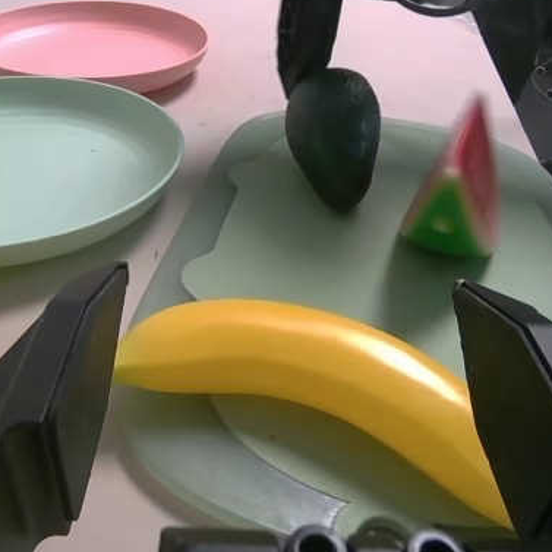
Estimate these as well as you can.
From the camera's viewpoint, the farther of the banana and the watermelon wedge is the watermelon wedge.
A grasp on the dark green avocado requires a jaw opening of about 2.0 inches.
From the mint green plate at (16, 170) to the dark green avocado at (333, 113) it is 7.1 inches.
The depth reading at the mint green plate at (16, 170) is 12.8 inches.
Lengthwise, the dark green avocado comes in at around 3.1 inches.
